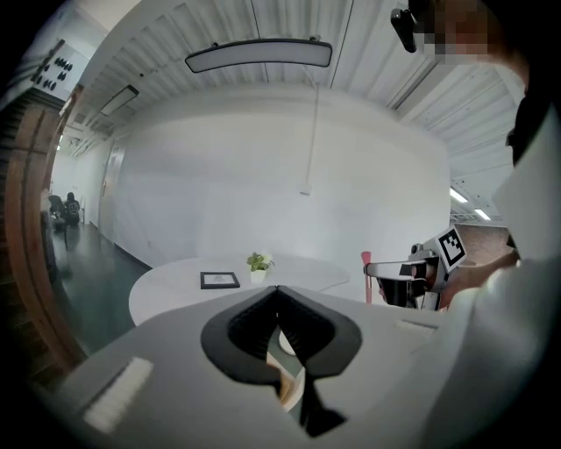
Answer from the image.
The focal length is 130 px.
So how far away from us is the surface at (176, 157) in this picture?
48 inches.
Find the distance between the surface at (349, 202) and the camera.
44 inches.
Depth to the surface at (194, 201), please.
48 inches.
